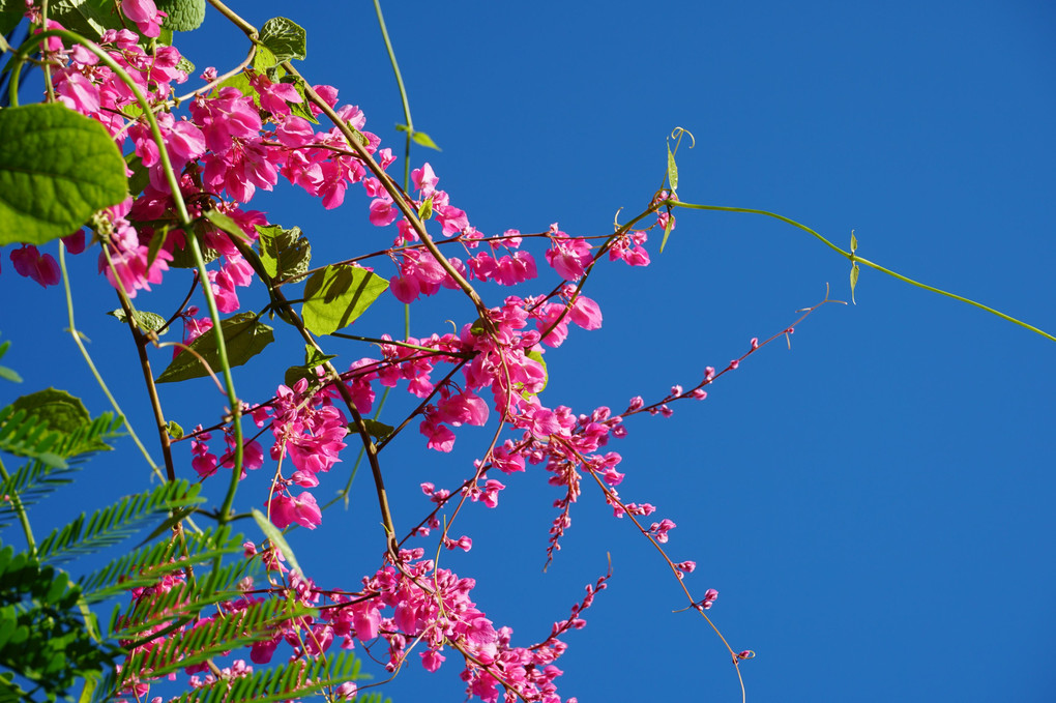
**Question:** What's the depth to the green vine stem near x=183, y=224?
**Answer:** ~18.0 inches

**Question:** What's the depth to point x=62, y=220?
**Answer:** ~17.7 inches

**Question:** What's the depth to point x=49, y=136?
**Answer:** ~17.4 inches

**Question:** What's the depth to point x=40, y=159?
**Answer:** ~17.5 inches

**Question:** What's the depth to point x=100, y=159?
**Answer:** ~17.4 inches

